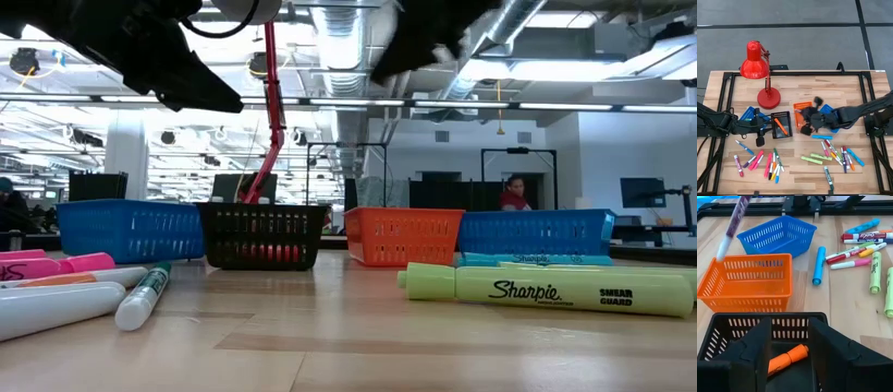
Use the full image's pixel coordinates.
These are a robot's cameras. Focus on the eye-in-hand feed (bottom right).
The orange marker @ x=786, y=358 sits 23.0 centimeters from the camera.
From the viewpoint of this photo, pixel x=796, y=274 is 37.8 centimeters away.
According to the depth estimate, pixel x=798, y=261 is 41.0 centimeters from the camera.
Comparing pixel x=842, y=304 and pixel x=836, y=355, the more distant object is pixel x=842, y=304.
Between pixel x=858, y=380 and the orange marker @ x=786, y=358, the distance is 18.5 centimeters.
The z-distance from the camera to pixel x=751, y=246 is 36.7 centimeters.
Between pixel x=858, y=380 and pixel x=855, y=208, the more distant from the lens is pixel x=855, y=208.
